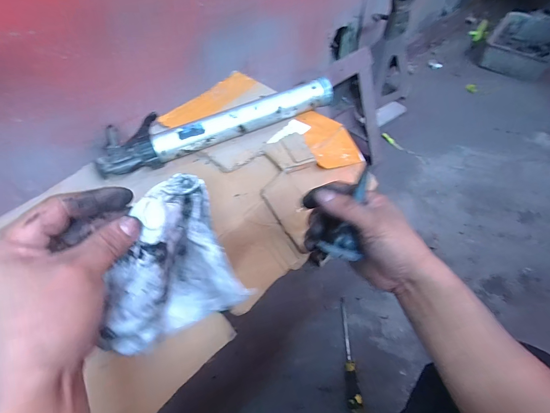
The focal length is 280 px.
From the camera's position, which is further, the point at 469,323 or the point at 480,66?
the point at 480,66

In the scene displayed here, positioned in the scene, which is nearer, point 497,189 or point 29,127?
point 29,127

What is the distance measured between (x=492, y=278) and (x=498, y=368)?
609 millimetres

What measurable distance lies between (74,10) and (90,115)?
18.4 cm

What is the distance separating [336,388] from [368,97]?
778 mm

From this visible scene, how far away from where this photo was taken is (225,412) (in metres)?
0.603

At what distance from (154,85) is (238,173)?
0.331 meters

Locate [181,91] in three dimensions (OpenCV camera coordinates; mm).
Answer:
(-229, -281, 691)

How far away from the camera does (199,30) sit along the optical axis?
669mm

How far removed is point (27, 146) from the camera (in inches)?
22.45

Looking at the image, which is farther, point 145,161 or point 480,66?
point 480,66

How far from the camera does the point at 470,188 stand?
2.858ft

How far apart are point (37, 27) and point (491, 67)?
1.474m

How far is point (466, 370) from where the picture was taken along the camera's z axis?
255 millimetres

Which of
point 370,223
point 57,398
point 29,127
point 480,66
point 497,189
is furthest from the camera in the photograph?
point 480,66

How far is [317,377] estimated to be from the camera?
0.626 metres

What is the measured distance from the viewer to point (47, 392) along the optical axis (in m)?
0.157

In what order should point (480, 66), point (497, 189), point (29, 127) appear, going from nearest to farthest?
point (29, 127), point (497, 189), point (480, 66)

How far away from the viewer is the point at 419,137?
4.228ft

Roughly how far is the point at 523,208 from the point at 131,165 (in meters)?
1.051

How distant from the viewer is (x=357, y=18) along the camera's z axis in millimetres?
1029

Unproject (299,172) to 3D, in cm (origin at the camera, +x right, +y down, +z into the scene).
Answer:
(4.4, -6.1, 50.3)

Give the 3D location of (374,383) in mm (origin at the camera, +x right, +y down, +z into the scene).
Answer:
(221, 394, 608)
